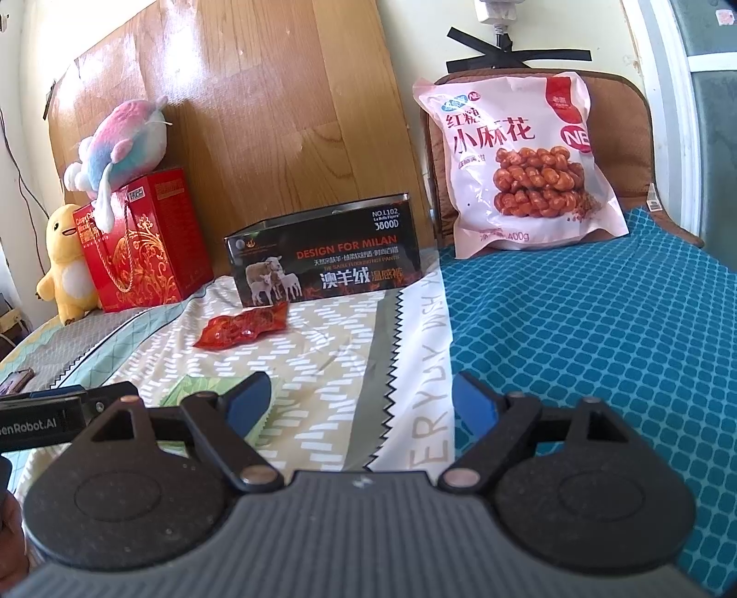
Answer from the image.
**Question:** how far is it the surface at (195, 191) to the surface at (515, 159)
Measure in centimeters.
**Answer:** 47.1 centimeters.

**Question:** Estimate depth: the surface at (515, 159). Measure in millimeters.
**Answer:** 319 millimeters.

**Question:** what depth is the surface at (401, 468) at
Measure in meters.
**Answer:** 0.141 meters.

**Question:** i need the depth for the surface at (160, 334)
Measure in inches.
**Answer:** 13.8 inches.

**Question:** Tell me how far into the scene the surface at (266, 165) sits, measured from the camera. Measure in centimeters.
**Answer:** 46.9 centimeters.

